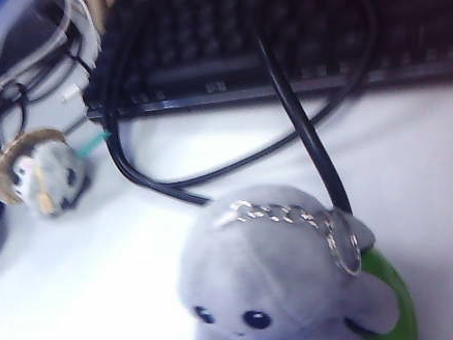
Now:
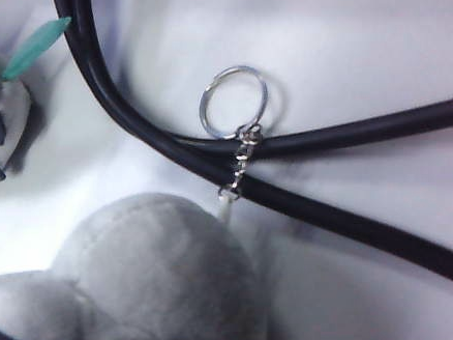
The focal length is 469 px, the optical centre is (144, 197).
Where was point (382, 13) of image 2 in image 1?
[236, 131]
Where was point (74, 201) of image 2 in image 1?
[103, 218]
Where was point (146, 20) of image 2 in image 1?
[143, 138]
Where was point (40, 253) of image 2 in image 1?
[83, 244]
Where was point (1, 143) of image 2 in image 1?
[72, 187]
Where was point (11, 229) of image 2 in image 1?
[68, 236]
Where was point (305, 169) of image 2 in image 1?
[206, 189]
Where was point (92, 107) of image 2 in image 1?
[115, 176]
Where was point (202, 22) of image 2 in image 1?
[167, 138]
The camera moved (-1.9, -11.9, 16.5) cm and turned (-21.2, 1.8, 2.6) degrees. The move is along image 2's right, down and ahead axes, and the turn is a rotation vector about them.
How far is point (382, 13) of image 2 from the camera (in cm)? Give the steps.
In image 1: (236, 131)
Lens distortion: small
Corrected for the turn = (236, 131) rotated by (21.2, -1.8, -2.6) degrees = (224, -69)
Parallax in x = 224 - 382 = -158 px
Pixels from centre = 224 - 144 = 80 px
Depth = (focal length * move right - pixels from centre * move ahead) / parallax = (469 * (-1.9) - 80 * 16.5) / (-158) = (-891.1 - 1320) / (-158) = -2211.1 / (-158) = 14.0 cm
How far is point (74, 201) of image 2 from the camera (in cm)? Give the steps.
In image 1: (103, 218)
Lens distortion: small
Corrected for the turn = (103, 218) rotated by (21.2, -1.8, -2.6) degrees = (82, 41)
Parallax in y = 41 - 201 = -160 px
Pixels from centre = 41 - 197 = -156 px
Depth = (focal length * move down - pixels from centre * move ahead) / parallax = (469 * (-11.9) - (-156) * 16.5) / (-160) = (-5581.1 - (-2574)) / (-160) = -3007.1 / (-160) = 18.8 cm
